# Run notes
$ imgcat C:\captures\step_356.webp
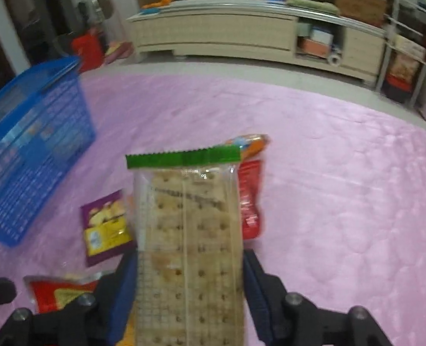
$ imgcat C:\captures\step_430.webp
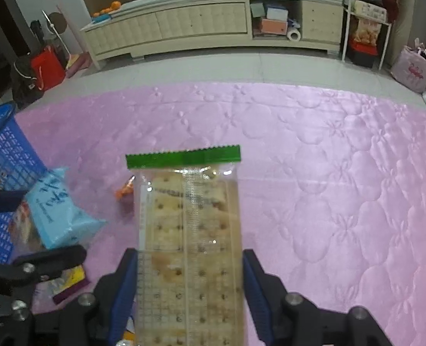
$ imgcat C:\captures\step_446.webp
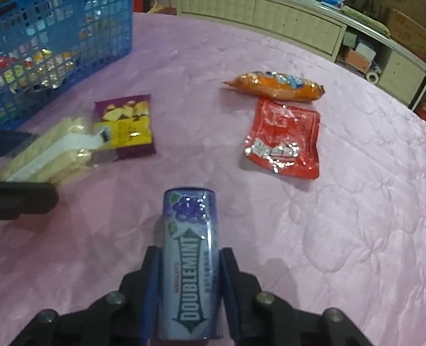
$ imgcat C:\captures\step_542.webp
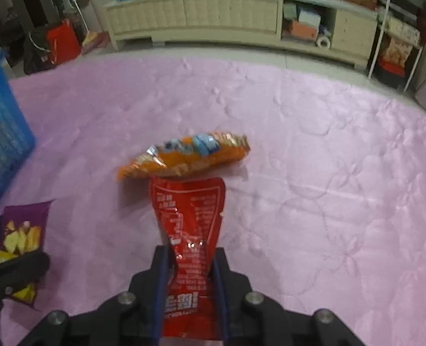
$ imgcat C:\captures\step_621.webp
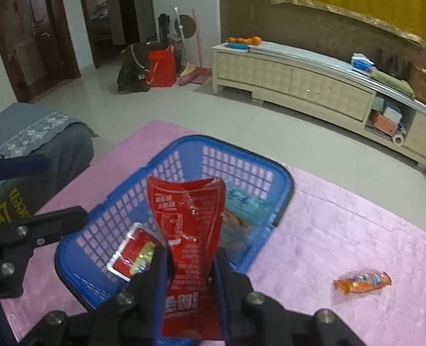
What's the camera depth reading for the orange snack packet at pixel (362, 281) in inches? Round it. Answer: 11 inches
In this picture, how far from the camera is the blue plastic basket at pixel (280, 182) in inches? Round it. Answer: 11 inches
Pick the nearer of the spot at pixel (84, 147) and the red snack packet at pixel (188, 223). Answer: the red snack packet at pixel (188, 223)
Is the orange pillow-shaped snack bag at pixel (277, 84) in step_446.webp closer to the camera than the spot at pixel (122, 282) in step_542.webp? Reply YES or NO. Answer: NO
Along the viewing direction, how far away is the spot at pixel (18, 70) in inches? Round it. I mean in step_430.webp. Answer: 49 inches
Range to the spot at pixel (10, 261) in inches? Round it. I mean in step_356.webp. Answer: 7 inches
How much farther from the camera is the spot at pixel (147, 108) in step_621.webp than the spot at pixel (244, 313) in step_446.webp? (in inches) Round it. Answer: 61 inches
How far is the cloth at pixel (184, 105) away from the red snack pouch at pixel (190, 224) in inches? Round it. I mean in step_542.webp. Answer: 7 inches
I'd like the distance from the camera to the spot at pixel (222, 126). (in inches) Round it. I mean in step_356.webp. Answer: 12 inches
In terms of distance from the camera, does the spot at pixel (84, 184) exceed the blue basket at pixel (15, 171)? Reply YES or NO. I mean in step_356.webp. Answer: YES
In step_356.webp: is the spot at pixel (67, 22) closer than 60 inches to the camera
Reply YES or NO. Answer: NO
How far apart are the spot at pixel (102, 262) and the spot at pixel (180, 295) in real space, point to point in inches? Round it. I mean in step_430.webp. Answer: 6 inches
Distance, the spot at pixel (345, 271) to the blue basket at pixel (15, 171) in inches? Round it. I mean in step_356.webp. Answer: 14 inches
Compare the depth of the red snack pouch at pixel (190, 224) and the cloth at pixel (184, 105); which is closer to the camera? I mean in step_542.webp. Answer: the red snack pouch
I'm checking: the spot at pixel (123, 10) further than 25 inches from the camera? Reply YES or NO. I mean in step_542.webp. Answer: YES
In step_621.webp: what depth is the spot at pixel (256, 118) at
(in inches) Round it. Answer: 58 inches
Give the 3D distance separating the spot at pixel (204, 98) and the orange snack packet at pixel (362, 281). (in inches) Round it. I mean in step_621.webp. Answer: 63 inches
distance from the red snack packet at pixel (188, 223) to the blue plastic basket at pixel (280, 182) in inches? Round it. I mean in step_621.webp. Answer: 8 inches
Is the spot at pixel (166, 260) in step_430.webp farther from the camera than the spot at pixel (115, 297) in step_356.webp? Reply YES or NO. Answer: YES
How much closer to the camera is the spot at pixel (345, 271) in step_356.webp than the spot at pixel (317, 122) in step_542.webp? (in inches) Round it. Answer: 2 inches
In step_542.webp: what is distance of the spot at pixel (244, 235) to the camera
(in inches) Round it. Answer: 6 inches
